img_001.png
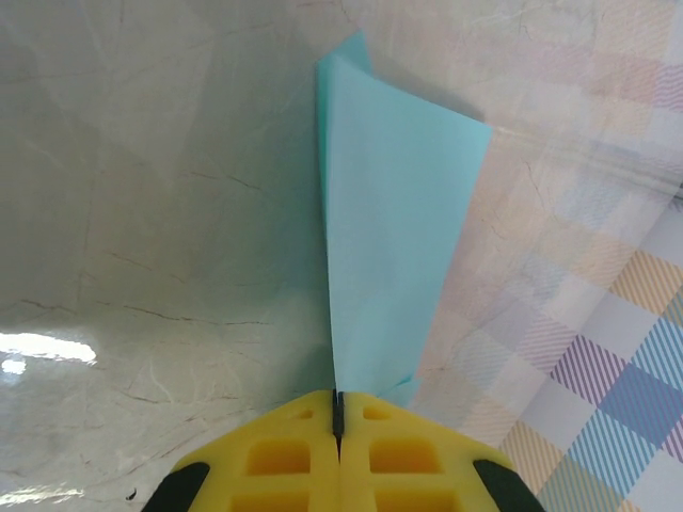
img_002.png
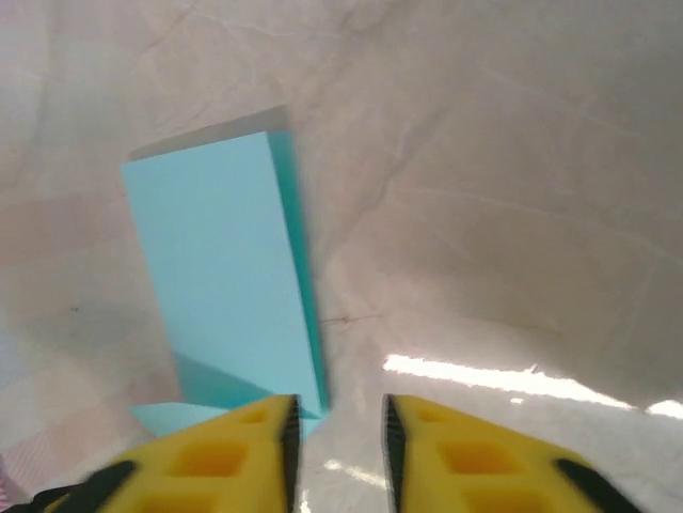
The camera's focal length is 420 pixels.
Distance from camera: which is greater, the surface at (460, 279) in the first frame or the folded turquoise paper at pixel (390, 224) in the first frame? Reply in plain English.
It's the surface at (460, 279) in the first frame.
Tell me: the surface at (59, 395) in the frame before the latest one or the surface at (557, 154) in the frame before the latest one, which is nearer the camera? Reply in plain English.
the surface at (59, 395) in the frame before the latest one
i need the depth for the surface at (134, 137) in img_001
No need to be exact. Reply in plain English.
Close to 7 cm.
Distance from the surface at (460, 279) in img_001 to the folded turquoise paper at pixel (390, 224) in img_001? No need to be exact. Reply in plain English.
Straight line: 8 cm.
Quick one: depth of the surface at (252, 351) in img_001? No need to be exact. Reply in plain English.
Its depth is about 12 cm.
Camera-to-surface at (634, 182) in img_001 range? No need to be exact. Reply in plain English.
39 cm, roughly.
